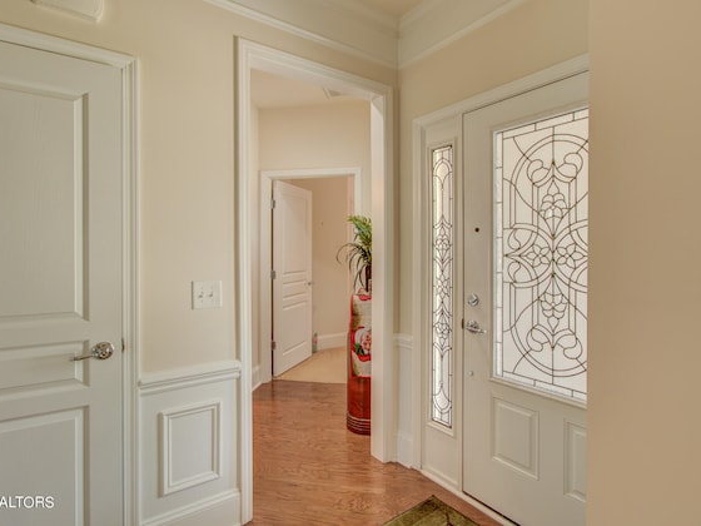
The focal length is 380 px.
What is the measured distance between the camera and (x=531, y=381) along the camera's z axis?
186cm

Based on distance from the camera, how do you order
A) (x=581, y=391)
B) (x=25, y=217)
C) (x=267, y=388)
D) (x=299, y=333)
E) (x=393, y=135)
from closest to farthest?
(x=25, y=217) → (x=581, y=391) → (x=393, y=135) → (x=267, y=388) → (x=299, y=333)

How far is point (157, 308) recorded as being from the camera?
1.69m

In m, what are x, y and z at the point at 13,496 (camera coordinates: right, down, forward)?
(-1.25, 0.86, 1.39)

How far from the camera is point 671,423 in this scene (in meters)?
0.61

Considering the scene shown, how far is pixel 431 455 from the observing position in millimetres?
2366

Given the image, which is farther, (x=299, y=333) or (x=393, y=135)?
(x=299, y=333)

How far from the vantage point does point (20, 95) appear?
1.39m

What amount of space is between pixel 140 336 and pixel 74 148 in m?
0.81

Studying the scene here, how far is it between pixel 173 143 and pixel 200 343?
0.94m

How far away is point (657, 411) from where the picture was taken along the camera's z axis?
0.62 m

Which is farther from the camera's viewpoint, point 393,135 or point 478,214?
point 393,135

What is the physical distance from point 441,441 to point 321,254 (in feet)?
11.7

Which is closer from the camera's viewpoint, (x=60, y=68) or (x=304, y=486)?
(x=60, y=68)

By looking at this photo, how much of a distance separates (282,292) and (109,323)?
2.64 meters

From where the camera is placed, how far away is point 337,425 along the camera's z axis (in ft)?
10.0

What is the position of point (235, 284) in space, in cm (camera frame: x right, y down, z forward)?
(-58, 11, 191)

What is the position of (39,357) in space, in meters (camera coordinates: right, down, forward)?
(-1.18, 0.36, 1.43)

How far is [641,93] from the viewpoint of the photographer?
0.64 m

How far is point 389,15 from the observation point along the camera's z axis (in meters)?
2.42

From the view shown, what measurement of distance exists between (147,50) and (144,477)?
6.10 ft

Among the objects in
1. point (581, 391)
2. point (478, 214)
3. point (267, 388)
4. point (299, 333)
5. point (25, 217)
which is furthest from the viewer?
point (299, 333)

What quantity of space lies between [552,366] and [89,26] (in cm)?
244
